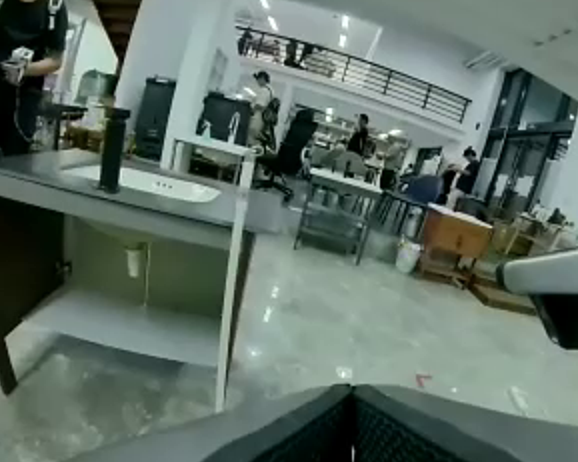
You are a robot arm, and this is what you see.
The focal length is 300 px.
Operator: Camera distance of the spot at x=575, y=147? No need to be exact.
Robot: 3.3 metres
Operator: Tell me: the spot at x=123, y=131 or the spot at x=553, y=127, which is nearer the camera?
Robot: the spot at x=123, y=131
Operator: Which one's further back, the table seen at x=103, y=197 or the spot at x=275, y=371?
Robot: the spot at x=275, y=371
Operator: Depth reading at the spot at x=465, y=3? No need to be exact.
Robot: 2.2 metres
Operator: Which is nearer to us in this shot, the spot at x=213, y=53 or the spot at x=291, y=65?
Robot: the spot at x=213, y=53
